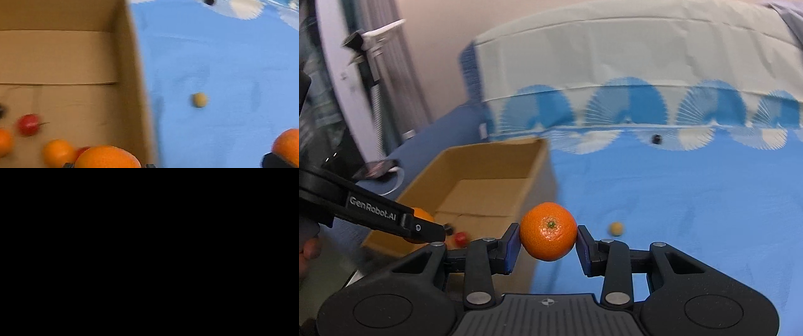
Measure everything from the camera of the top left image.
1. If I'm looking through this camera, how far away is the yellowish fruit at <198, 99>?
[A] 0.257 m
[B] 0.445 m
[B] 0.445 m
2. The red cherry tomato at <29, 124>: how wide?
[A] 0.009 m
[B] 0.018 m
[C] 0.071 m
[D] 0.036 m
[D] 0.036 m
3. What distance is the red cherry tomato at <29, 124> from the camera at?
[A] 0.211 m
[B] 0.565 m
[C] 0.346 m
[C] 0.346 m
